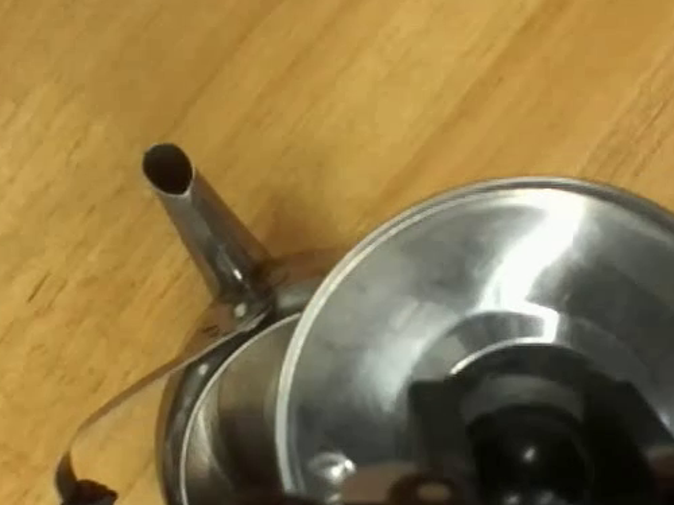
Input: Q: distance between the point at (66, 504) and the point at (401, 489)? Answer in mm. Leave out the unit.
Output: 176
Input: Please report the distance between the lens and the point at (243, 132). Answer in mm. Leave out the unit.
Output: 327
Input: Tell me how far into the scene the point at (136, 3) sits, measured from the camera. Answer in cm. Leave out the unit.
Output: 31.9
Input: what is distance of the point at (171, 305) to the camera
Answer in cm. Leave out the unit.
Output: 33.1
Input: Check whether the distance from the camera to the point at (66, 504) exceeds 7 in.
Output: Yes.
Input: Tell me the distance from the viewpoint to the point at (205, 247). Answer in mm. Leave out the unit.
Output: 273
